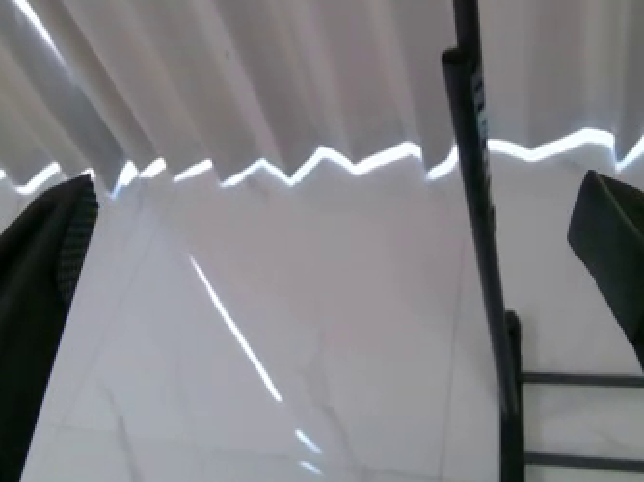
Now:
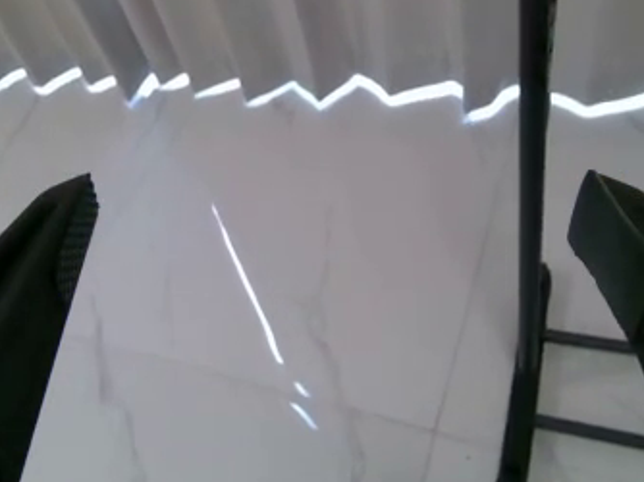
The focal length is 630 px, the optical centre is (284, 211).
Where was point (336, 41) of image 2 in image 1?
[297, 120]
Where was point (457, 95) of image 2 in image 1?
[416, 155]
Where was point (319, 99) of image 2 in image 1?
[288, 174]
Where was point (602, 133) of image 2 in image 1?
[544, 175]
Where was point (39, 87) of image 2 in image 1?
[21, 186]
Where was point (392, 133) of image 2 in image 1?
[360, 199]
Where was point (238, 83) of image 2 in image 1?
[210, 164]
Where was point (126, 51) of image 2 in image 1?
[101, 144]
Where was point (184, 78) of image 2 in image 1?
[160, 162]
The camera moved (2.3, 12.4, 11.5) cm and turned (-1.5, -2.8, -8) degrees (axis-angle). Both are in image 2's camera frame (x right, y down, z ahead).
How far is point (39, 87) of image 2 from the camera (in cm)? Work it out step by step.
Match in image 1: (21, 186)
Lens distortion: small
Corrected for the turn = (21, 186) rotated by (1.5, 2.8, 8) degrees = (63, 136)
Parallax in y = 136 − 87 = 49 px
Pixels from centre = 136 − 211 = -75 px
Depth = (focal length × move down − pixels from centre × move ahead) ÷ parallax = (630 × 12.4 − (-75) × 11.5) ÷ 49 = (7812 − (-862.5)) ÷ 49 = 8674.5 ÷ 49 = 177.0 cm
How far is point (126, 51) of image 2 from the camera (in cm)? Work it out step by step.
Match in image 1: (101, 144)
Lens distortion: small
Corrected for the turn = (101, 144) rotated by (1.5, 2.8, 8) degrees = (145, 106)
Parallax in y = 106 − 51 = 55 px
Pixels from centre = 106 − 211 = -105 px
Depth = (focal length × move down − pixels from centre × move ahead) ÷ parallax = (630 × 12.4 − (-105) × 11.5) ÷ 55 = (7812 − (-1207.5)) ÷ 55 = 9019.5 ÷ 55 = 164.0 cm
